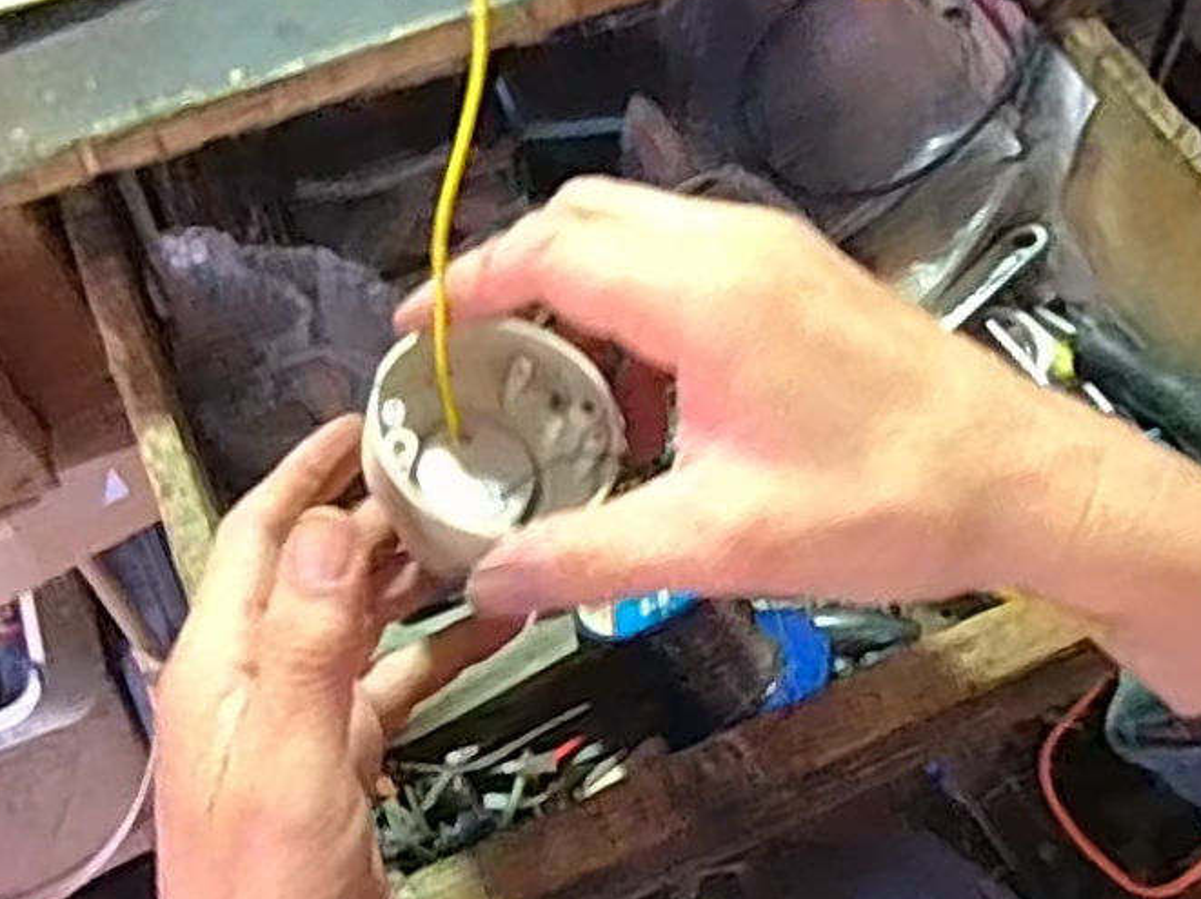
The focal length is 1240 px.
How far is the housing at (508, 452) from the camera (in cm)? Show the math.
Opposite edges: (372, 497), (595, 363)
Physical size ≈ 6.7 cm
Size in the image = √((595 − 372)² + (497 − 363)²) = 260 px
Distance = focal length × physical size / size in the image = 1240 × 6.7 / 260 = 32.0 cm
